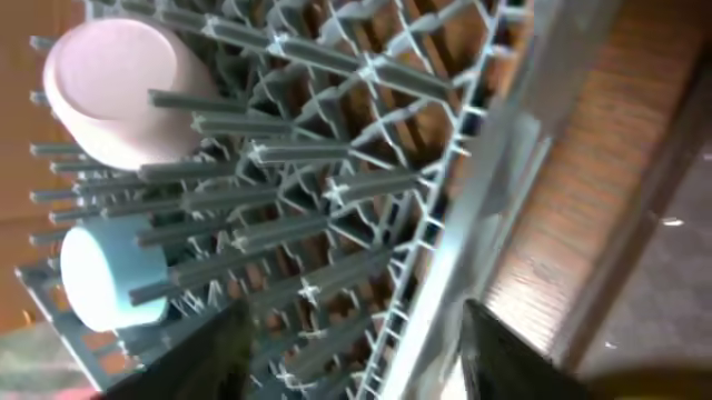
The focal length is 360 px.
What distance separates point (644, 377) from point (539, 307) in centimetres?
5.4

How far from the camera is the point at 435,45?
0.208 m

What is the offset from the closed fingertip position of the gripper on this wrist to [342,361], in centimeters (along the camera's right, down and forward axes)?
(-0.8, 8.7, 17.3)

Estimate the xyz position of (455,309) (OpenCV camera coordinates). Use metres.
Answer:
(0.046, 0.050, 0.161)

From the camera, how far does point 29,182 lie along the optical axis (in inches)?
21.76

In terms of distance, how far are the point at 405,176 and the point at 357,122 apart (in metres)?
0.063

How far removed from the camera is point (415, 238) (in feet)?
0.722

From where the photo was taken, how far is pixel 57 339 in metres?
0.689

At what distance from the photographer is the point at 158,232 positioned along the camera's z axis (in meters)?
0.280

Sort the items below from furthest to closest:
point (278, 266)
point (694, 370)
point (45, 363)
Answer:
point (45, 363) → point (278, 266) → point (694, 370)

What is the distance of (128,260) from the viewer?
12.14 inches

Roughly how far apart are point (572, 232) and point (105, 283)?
34.9 centimetres

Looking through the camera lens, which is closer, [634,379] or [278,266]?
[634,379]

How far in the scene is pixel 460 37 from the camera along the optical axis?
0.662ft

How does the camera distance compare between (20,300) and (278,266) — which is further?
(20,300)

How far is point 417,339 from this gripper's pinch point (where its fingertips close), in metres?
0.051

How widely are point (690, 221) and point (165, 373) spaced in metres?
0.210

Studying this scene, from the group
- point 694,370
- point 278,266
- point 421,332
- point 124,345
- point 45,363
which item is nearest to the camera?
point 421,332

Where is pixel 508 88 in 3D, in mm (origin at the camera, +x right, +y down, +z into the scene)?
(48, -34, 110)

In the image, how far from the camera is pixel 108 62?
0.254 m

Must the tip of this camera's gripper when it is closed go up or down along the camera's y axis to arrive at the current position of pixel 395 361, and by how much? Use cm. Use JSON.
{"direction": "down", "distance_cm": 3.0}

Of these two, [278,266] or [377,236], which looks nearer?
[377,236]

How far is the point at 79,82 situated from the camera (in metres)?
0.249

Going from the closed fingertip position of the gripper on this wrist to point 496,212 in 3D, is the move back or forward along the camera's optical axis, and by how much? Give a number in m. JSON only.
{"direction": "forward", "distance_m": 0.047}

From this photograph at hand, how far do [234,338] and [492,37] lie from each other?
0.590ft

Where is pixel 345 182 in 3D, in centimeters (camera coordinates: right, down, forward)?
(-0.3, -0.7, 16.7)

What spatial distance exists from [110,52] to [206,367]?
0.276m
